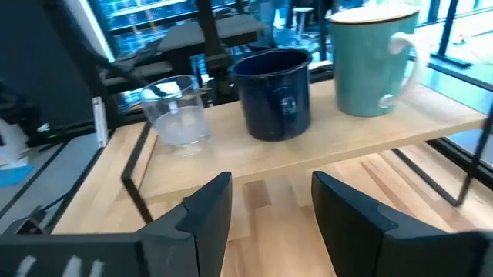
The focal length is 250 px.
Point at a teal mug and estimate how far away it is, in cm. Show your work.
Location: (372, 29)
Edges: (334, 64), (429, 56)
Span in pixels = √((429 - 334)² + (64 - 56)²) = 95 px
Physical span ≈ 10.1 cm
Depth = focal length · physical span / span in pixels = 250 · 10.1 / 95 = 26.6 cm
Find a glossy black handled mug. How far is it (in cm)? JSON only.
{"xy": [271, 74], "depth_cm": 26.0}
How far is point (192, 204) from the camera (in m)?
0.074
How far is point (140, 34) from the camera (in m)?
3.261
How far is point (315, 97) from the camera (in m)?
0.401
